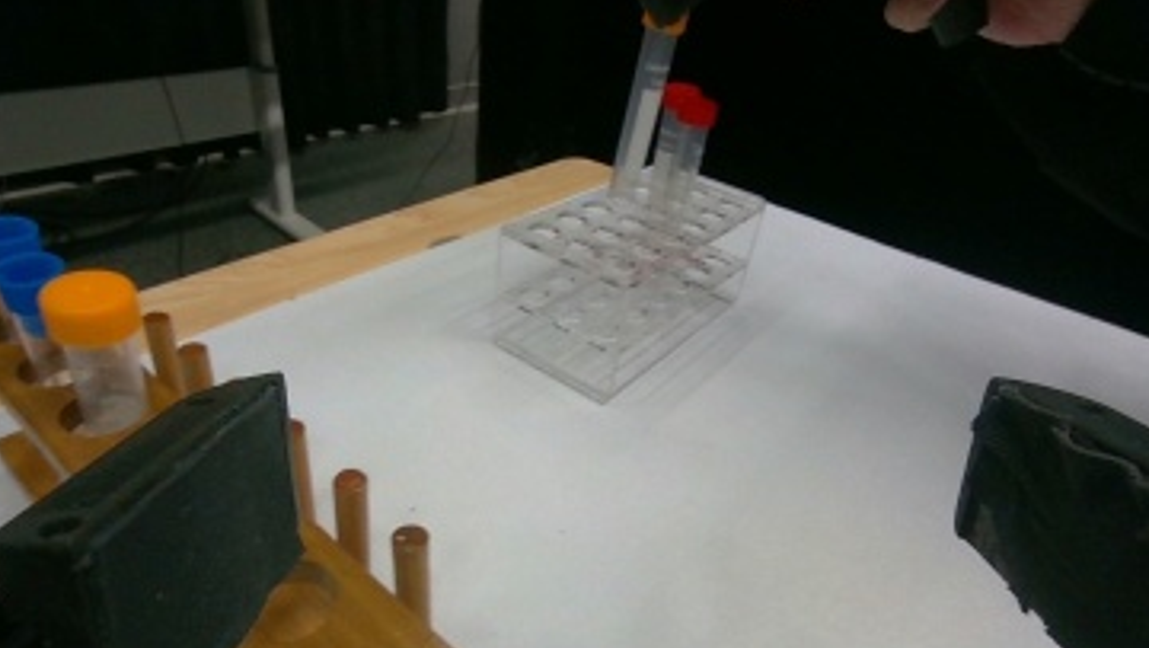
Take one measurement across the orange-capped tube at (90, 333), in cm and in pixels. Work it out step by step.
Actual span ≈ 4.5 cm
Opposite edges: (86, 271), (99, 433)
Apparent span = √((99 − 86)² + (433 − 271)²) = 163 px
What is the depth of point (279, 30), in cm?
205.6
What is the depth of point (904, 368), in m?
0.419
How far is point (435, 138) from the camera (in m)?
2.498
